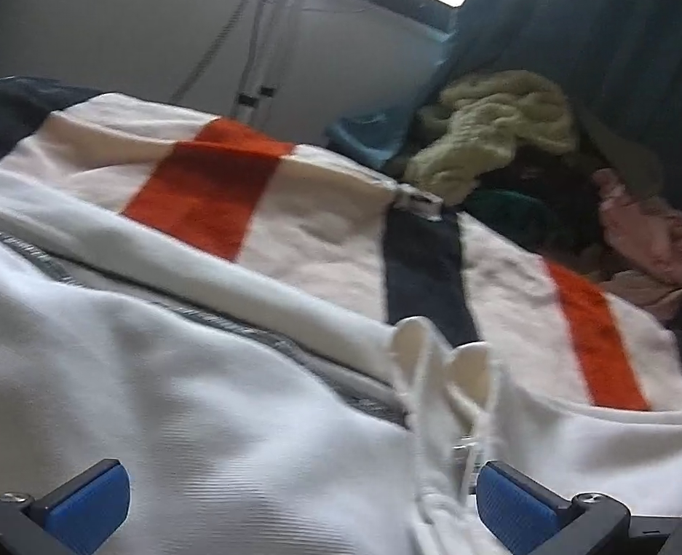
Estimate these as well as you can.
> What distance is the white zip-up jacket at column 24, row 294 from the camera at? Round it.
19 centimetres.
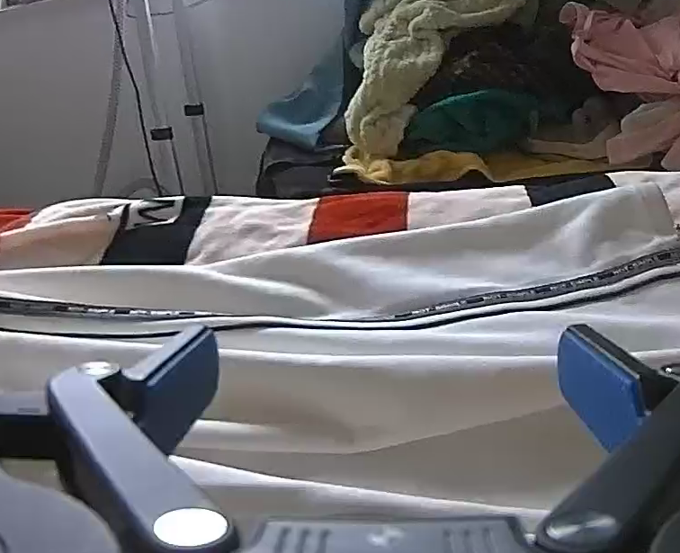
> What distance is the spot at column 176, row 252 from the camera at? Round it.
64 centimetres.
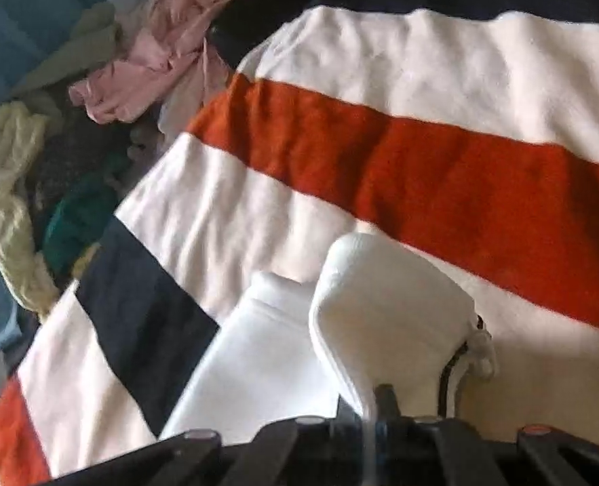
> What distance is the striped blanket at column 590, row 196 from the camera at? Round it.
22 centimetres.
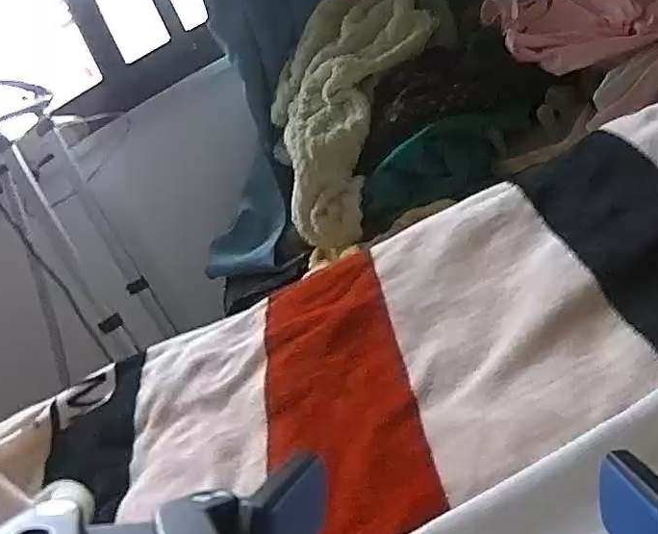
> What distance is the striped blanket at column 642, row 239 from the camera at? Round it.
39 centimetres.
